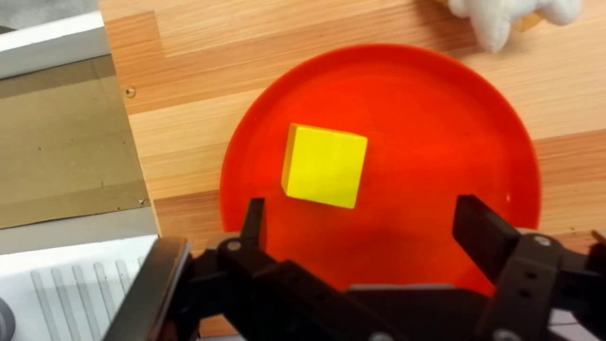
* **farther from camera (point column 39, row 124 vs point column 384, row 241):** point column 39, row 124
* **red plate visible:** Yes
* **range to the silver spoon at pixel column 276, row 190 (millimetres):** Not found
